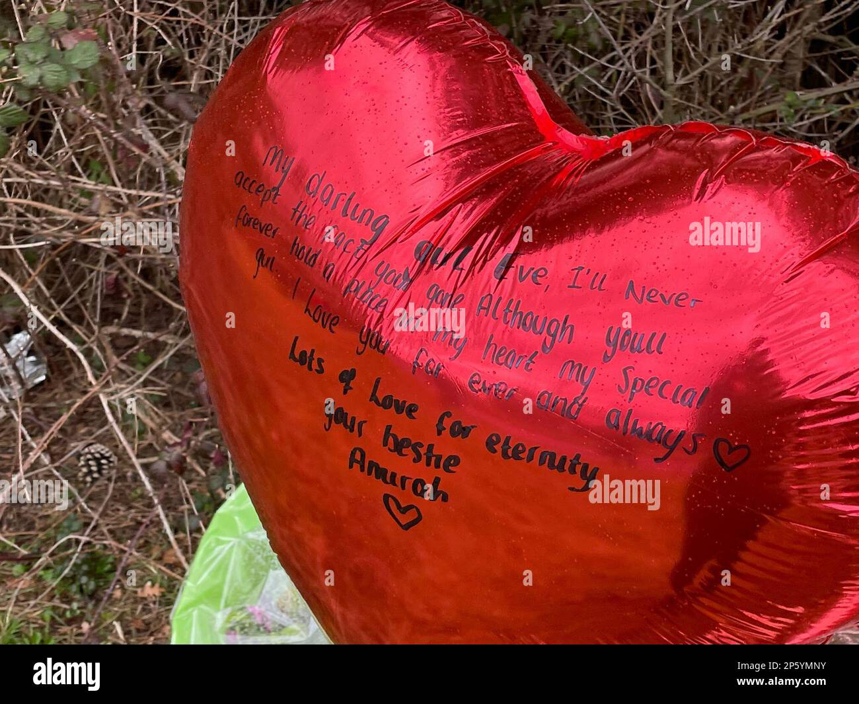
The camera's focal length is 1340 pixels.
Prompt: Depth of the green cellophane wrapper @ 240,587 from the viewer? Answer in centimetres.
Response: Roughly 135 centimeters.

